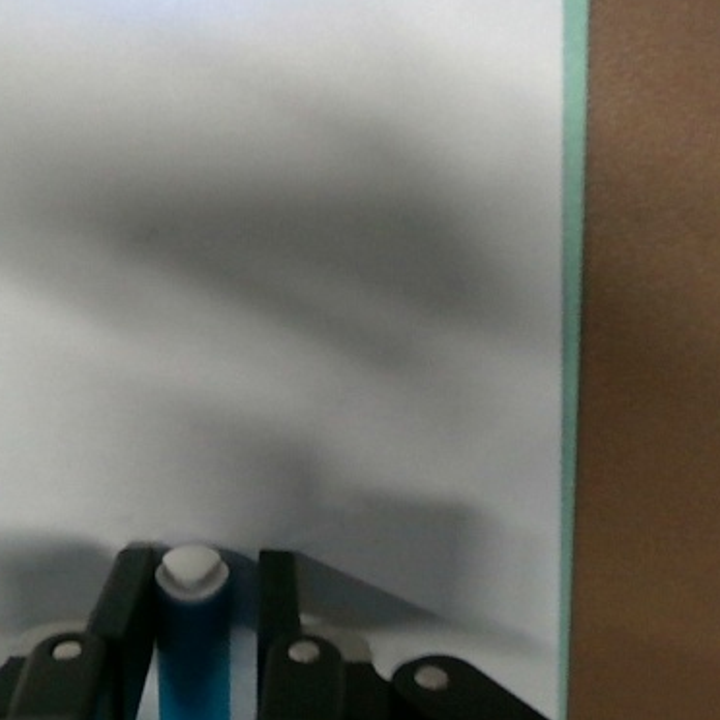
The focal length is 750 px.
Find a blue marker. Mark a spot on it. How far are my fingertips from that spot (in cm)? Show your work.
Where the fingertips would meet: at (206, 599), depth ~ 16.4 cm
Blue marker: at (194, 575), depth ~ 14.7 cm
Ahead = object depth - fingertip depth = 14.7 - 16.4 = -1.7 cm
Right of the fingertips ~ -0.1 cm
Down from the fingertips ~ -1.1 cm
Total distance = sqrt(ahead**2 + right**2 + down**2) = sqrt((-1.7)**2 + (-0.1)**2 + (-1.1)**2) = 2.0 cm
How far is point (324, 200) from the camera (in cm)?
13.9
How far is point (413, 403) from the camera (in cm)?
14.8
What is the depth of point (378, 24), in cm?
13.1
